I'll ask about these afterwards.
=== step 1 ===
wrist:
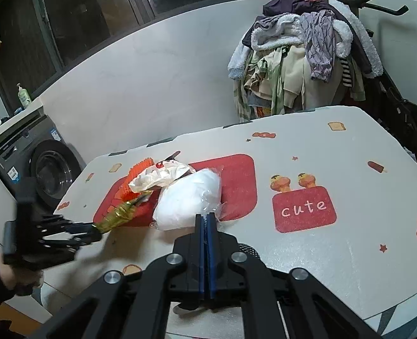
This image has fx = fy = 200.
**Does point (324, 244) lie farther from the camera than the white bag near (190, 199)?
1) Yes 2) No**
2

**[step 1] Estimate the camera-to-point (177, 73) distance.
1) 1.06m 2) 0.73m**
1

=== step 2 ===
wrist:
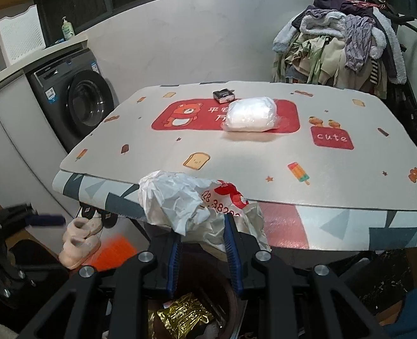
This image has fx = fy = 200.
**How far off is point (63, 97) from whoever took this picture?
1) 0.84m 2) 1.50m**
1

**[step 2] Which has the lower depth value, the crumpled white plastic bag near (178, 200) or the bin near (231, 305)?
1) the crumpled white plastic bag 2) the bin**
1

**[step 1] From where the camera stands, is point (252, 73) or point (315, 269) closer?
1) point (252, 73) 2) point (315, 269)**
2

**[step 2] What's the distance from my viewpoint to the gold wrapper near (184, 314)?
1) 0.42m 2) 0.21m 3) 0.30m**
1

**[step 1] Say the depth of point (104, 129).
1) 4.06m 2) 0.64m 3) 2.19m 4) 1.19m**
4

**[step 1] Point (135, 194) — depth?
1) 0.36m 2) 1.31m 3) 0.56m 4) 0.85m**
1

